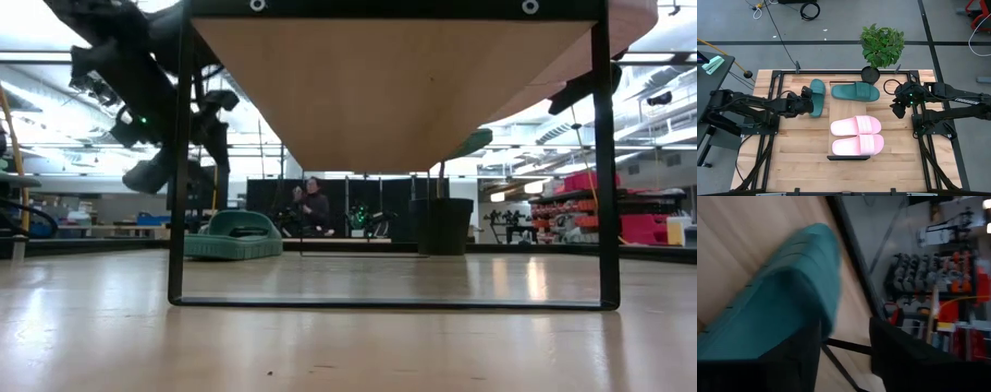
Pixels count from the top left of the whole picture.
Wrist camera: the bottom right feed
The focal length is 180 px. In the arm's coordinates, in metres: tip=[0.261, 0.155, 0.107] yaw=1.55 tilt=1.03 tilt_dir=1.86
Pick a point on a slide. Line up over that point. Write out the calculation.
Slide: pixel (784, 288)
Going straight down, the gripper lands at: (750, 311)
Gap right in the image ≈ 0.030 m
Gap up in the image ≈ 0.020 m
Image right, in the arm's axes = (cos(yaw), sin(yaw)) = (cos(1.55), sin(1.55)) = (0.021, 1.000)
Image up, in the arm's axes = (-sin(yaw), cos(yaw)) = (-1.000, 0.021)
Move = gap right × image right + gap up × image up = 0.030 × (0.021, 1.000) + 0.020 × (-1.000, 0.021) = (-0.019, 0.030) m
Goal = tip + move = (0.261, 0.155) + (-0.019, 0.030) = (0.242, 0.185) m
Distance to move = √((-0.019)² + 0.030²) = 0.036 m
Lined up to begin with (within 0.02 m)? 0.036 ≥ 0.02, so no
